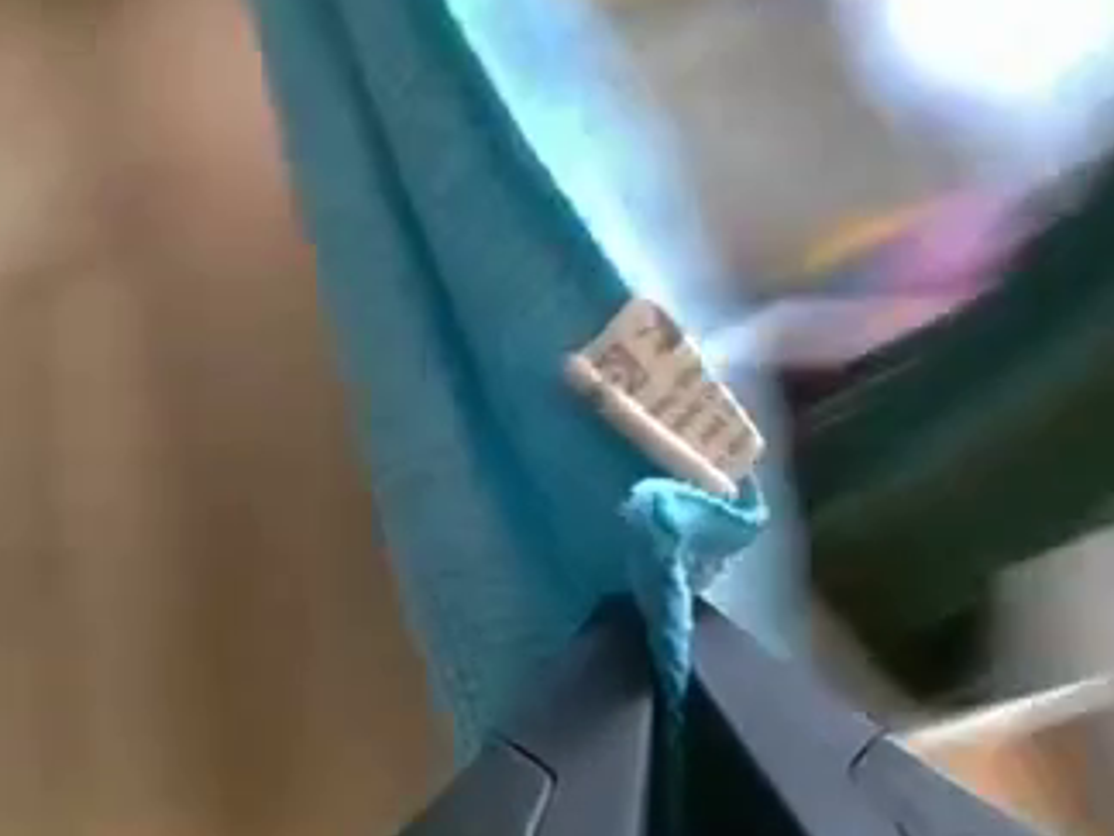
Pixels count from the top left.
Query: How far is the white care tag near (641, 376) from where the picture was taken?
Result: 0.111 metres
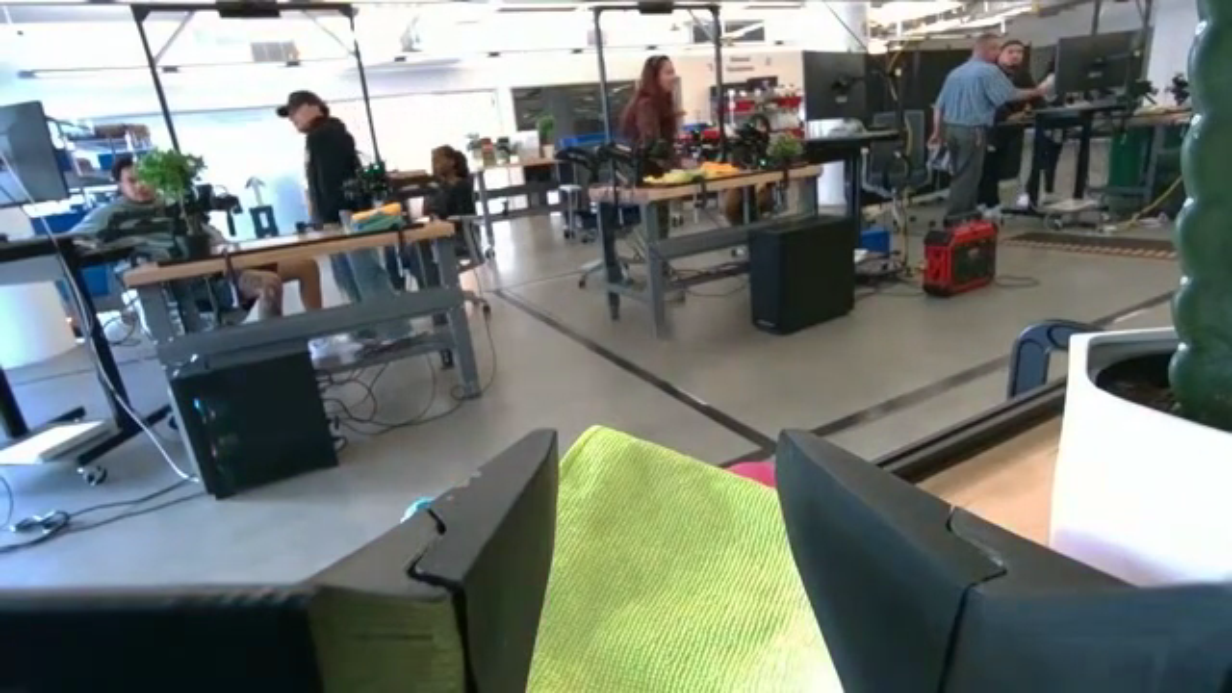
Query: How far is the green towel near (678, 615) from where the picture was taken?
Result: 0.222 metres
